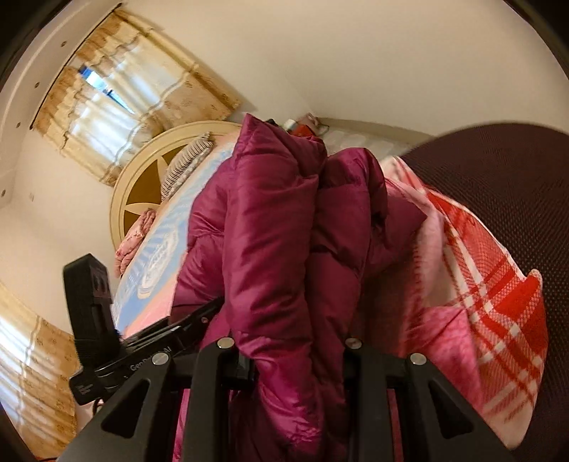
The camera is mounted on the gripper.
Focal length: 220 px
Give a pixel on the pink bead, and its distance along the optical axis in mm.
pink bead not visible
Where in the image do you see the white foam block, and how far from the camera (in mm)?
no white foam block in view
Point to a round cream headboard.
<142, 178>
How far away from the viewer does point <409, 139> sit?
approximately 1110 mm
